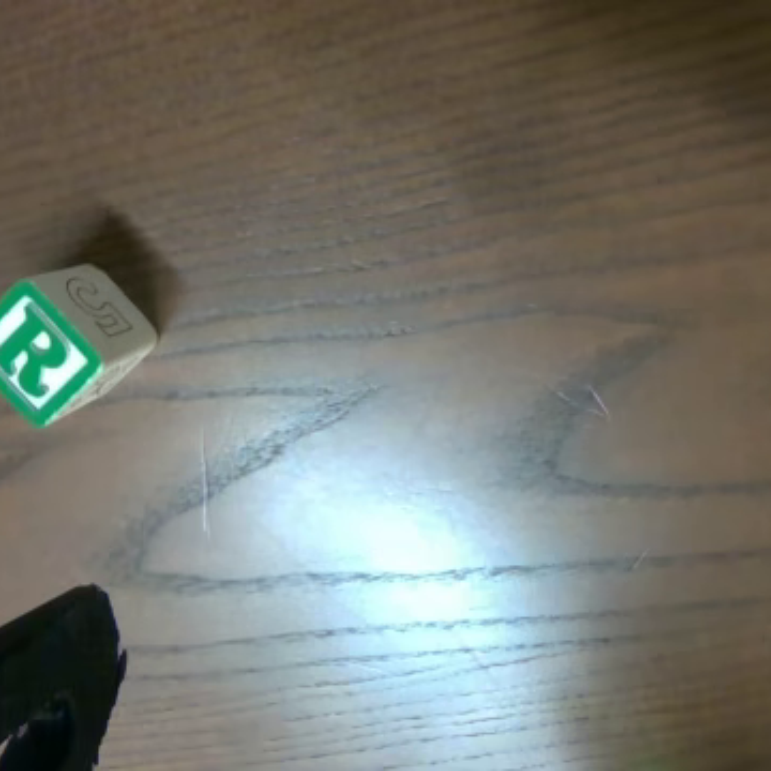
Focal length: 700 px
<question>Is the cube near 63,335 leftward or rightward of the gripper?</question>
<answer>left</answer>
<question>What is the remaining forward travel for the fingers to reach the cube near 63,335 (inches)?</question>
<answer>3.6 inches</answer>
